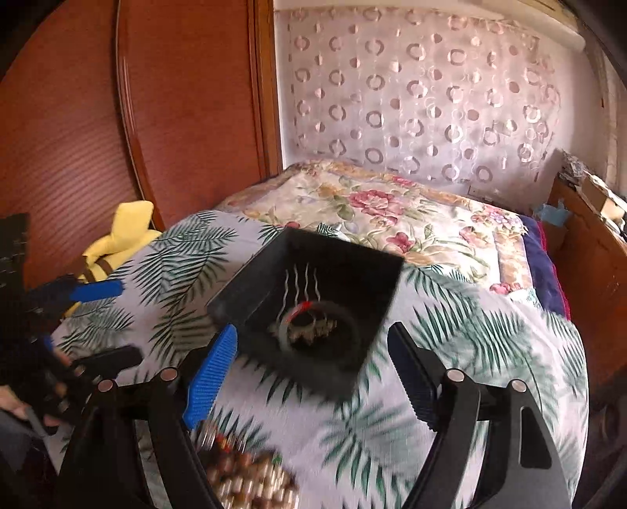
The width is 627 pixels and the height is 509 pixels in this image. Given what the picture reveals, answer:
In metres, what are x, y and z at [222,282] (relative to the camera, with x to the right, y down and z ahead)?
(-0.108, 0.022, 0.276)

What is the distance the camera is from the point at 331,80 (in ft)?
5.120

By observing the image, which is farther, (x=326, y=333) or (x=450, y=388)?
(x=326, y=333)

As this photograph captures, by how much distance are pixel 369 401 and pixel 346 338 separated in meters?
0.059

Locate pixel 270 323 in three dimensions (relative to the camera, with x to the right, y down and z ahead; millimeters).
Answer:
(-39, 56, 222)

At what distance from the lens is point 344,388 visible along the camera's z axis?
138 mm

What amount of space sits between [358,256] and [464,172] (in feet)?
6.193

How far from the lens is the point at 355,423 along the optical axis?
0.497ft

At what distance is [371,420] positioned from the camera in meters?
0.152

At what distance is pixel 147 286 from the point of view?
0.273 m

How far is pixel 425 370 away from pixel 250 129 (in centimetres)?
130.1

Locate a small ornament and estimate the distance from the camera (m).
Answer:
[314, 325], 0.208 m

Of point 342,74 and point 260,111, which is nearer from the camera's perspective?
point 260,111

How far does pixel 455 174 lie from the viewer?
1581 millimetres

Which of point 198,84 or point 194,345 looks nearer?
point 194,345

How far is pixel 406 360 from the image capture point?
3.47 inches

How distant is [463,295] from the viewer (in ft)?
0.785

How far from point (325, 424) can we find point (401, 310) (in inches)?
5.31
